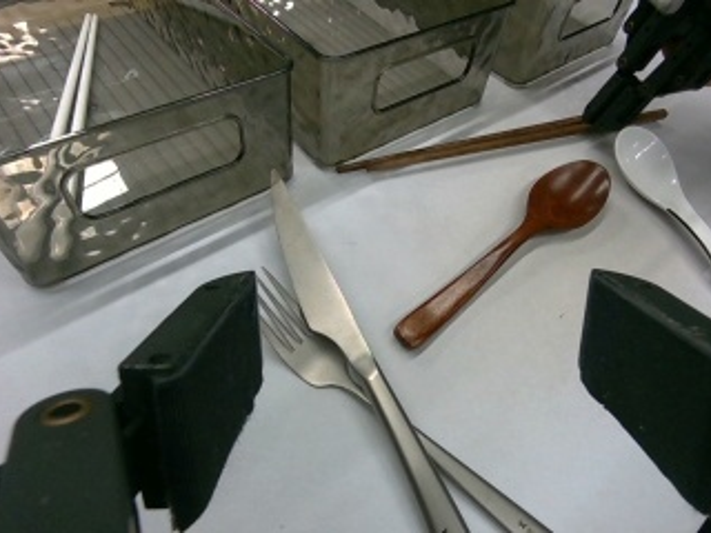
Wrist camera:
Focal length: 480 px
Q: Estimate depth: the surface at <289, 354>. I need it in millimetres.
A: approx. 225mm
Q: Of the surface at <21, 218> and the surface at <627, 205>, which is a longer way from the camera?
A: the surface at <627, 205>
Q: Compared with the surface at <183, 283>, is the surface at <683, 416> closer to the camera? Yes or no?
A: yes
